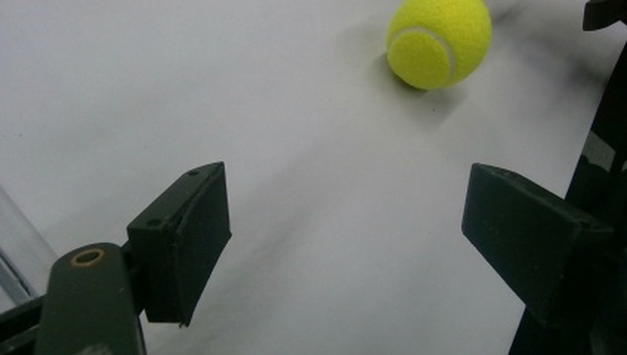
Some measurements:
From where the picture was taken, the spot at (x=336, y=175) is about 18.7 cm away.
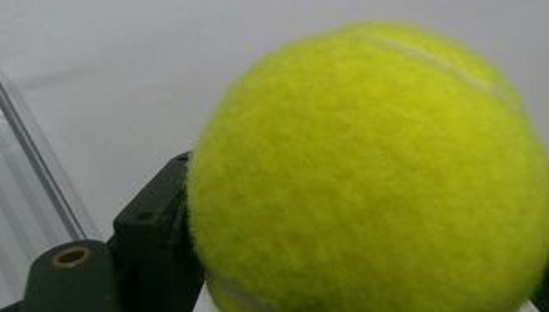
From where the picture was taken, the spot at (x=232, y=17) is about 26.0 cm away.
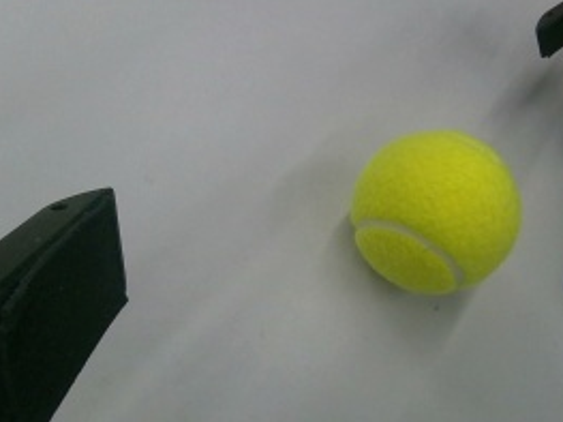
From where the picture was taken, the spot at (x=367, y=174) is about 18.1 cm away.
